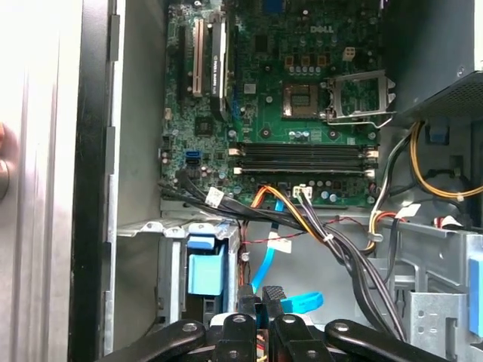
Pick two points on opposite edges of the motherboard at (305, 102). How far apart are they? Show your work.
True span ≈ 24.5 cm
Edge pixels: (165, 97), (387, 105)
Span in pixels = sqrt((387 - 165)^2 + (105 - 97)^2) = 222 px
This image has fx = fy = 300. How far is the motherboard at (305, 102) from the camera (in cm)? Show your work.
Depth = focal length * true span / span in pixels = 300 * 24.5 / 222 = 33.1 cm
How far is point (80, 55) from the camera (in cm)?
19.4
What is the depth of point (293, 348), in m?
0.090
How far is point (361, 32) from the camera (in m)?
0.335
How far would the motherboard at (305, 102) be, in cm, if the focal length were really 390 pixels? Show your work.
Depth = focal length * true span / span in pixels = 390 * 24.5 / 222 = 43.0 cm
